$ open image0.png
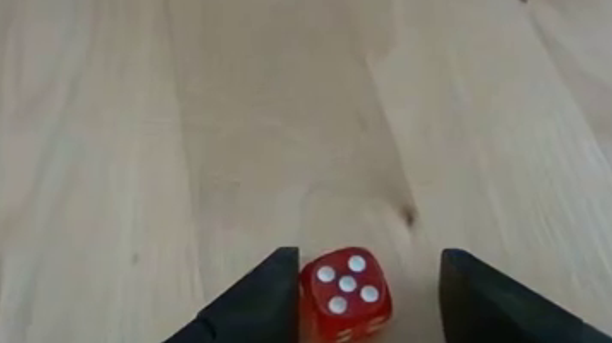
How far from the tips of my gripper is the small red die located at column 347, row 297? about 0.3 inches
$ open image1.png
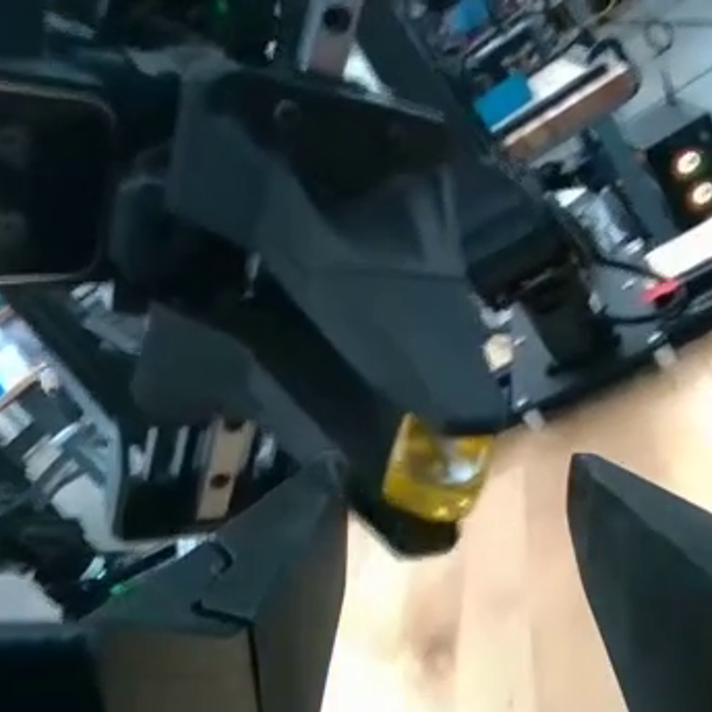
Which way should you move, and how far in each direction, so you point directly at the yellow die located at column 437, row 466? left: 0.2 inches, then up: 0.3 inches
